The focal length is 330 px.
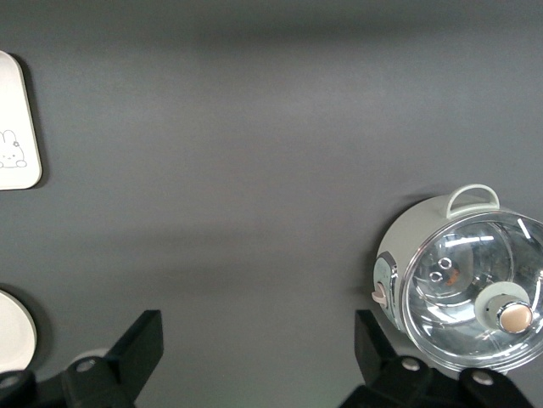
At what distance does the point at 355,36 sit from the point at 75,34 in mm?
442

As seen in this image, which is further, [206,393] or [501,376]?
[206,393]

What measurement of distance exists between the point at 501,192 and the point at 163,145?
579 millimetres

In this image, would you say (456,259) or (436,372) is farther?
(456,259)

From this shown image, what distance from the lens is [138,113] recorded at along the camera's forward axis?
1.764 feet

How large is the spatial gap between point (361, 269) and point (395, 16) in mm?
416

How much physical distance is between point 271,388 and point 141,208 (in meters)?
0.424

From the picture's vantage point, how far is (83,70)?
52.5 cm

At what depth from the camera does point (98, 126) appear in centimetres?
54.3

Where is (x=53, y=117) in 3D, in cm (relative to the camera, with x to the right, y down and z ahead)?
(-36.6, -14.6, 54.1)

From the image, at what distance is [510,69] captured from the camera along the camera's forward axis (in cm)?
51.4

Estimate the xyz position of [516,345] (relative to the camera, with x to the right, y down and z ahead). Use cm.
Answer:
(35.3, 20.4, 47.3)

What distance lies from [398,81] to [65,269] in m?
0.665

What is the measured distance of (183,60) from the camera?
1.706ft

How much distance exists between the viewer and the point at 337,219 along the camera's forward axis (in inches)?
22.40

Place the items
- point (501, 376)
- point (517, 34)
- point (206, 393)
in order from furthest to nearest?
point (206, 393) → point (517, 34) → point (501, 376)

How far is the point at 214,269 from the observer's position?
592 millimetres

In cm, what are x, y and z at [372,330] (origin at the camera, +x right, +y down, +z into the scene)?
(3.8, 4.9, 12.8)

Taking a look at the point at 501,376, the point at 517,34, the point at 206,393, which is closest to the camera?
the point at 501,376

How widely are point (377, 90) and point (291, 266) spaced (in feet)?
1.077

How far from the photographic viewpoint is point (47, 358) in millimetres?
635

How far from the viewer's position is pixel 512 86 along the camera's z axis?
0.519 metres

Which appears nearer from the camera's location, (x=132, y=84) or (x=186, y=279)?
(x=132, y=84)
